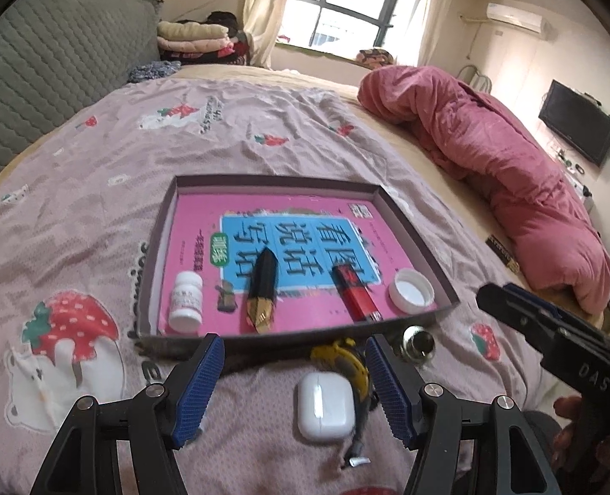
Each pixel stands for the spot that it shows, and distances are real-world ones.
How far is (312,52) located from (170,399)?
310.3cm

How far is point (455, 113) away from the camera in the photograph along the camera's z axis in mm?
665

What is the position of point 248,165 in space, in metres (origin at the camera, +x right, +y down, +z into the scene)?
(-0.093, -0.139, 0.416)

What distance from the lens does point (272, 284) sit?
220 mm

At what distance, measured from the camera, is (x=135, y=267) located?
0.225 metres

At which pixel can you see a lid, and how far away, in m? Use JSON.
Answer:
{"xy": [411, 292], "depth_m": 0.270}

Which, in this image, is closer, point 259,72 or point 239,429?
point 239,429

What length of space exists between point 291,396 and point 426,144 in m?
0.921

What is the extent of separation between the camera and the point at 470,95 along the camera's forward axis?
2.122 ft

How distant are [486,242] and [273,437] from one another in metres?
0.536

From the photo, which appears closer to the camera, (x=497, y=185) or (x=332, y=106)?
(x=497, y=185)

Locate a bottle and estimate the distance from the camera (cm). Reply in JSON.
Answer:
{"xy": [185, 302], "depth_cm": 17.9}

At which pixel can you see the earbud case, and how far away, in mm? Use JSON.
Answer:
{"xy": [325, 405], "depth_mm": 166}

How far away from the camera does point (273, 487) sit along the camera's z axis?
0.402ft

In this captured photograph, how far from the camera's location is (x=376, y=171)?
1.706 ft

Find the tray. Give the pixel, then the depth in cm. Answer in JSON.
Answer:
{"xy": [386, 237], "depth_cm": 34.0}

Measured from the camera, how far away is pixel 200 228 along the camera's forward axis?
0.914 ft

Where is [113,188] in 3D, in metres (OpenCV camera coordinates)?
(-0.267, -0.090, 0.289)

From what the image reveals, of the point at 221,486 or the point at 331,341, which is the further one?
the point at 331,341

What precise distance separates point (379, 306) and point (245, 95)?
0.722 meters

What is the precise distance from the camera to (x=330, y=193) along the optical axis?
1.240 feet

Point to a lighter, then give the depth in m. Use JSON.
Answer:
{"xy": [356, 295], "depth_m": 0.243}
